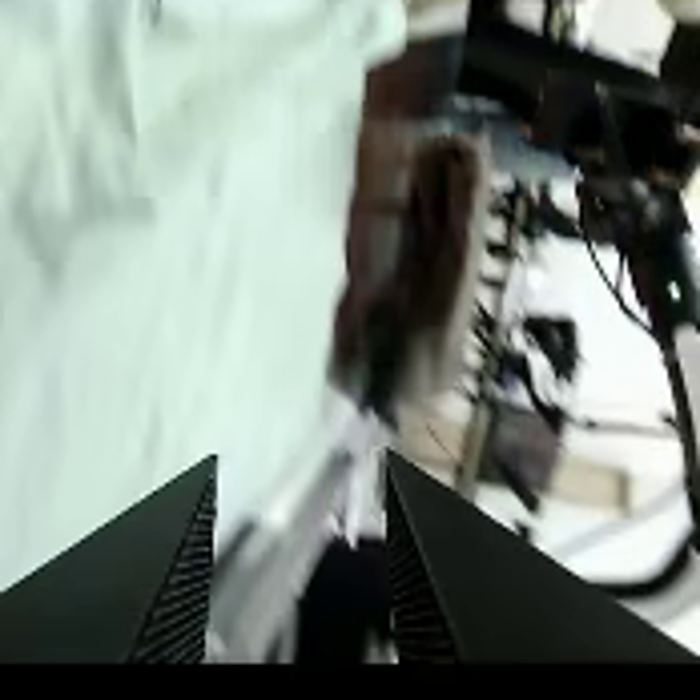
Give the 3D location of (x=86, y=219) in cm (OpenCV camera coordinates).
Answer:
(-10.0, -5.0, 36.2)

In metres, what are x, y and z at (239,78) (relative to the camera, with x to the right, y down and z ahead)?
(-0.055, -0.136, 0.481)

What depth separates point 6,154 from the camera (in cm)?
30.5

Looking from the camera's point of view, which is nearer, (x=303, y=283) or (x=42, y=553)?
(x=42, y=553)

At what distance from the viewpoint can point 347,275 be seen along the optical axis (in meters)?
0.816

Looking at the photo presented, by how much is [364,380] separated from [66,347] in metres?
0.666

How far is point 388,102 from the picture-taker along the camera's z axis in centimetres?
80.6

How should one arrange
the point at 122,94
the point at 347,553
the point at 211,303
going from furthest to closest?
the point at 347,553
the point at 211,303
the point at 122,94

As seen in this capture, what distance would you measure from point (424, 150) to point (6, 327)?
683 millimetres

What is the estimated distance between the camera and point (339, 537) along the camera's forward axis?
89.5cm

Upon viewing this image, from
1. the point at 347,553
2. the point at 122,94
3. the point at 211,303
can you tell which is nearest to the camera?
the point at 122,94

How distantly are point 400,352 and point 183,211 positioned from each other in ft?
1.973

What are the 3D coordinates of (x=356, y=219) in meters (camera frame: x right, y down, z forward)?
(0.005, -0.107, 0.788)

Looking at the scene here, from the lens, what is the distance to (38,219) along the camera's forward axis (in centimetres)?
33.1

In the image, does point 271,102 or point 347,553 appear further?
point 347,553

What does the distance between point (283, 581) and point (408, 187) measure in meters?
0.394

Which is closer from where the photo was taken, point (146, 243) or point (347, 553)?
point (146, 243)

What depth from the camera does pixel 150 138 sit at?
401mm

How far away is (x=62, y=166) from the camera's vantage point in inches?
13.33

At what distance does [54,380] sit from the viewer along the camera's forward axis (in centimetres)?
36.7

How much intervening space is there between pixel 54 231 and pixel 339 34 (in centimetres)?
34.9

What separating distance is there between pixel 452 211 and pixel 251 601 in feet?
1.384

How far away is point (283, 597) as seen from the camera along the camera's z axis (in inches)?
31.33
